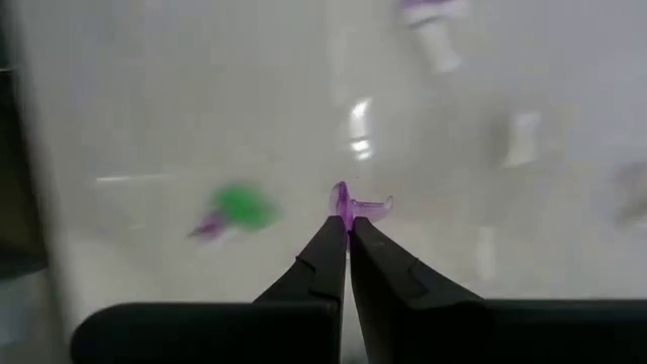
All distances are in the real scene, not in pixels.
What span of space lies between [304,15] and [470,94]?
0.308ft

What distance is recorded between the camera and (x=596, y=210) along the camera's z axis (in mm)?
152

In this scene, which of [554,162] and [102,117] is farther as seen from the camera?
[102,117]

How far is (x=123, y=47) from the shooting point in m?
0.204

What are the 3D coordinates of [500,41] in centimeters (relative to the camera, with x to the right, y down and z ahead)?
(8.3, -6.4, 15.2)

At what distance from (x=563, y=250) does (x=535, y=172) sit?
0.133 feet

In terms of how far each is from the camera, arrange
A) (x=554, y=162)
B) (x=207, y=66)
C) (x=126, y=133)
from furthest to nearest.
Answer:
(x=126, y=133), (x=207, y=66), (x=554, y=162)

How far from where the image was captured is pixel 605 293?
15.6 centimetres

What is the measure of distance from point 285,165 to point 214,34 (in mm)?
85

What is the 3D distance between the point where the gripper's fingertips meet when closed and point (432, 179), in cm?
7.7

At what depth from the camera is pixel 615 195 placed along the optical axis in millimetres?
149

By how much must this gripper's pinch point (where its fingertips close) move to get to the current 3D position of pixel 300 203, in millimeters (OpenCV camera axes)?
(-23, -5, 79)

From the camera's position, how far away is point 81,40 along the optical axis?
8.32 inches

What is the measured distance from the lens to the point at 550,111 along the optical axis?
0.496 feet

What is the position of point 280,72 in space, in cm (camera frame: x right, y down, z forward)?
(-2.3, -5.9, 18.1)

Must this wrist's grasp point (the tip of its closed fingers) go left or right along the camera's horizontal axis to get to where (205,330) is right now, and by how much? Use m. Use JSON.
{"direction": "left", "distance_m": 0.023}

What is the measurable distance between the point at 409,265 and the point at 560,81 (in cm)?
13.3

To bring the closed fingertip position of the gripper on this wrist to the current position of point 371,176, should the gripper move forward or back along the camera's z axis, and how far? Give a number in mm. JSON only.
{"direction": "forward", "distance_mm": 67}

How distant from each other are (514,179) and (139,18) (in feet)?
0.754

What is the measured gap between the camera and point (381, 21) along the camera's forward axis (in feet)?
0.539

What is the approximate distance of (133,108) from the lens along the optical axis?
0.208 metres

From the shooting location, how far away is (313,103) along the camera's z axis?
179 millimetres

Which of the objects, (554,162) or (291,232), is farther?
(291,232)

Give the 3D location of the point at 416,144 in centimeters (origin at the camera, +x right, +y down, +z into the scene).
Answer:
(4.8, -1.8, 16.8)

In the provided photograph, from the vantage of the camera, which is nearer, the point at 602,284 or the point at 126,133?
the point at 602,284

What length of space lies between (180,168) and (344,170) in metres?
0.104

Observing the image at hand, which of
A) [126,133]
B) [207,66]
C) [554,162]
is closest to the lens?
[554,162]
